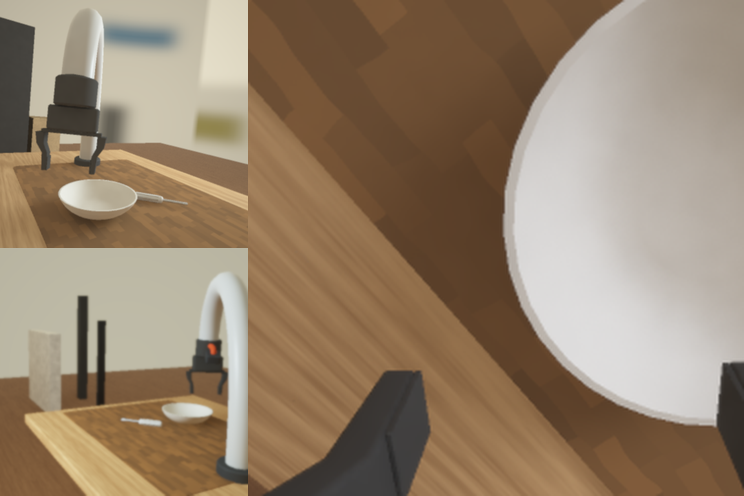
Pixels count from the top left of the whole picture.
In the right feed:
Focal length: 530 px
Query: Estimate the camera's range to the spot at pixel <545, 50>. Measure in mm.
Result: 173
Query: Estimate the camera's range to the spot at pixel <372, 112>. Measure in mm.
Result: 188
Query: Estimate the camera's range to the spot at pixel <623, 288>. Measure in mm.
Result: 190
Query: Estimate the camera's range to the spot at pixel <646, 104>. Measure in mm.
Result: 168
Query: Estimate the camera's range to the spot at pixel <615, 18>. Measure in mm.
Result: 136
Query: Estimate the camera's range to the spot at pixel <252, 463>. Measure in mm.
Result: 255
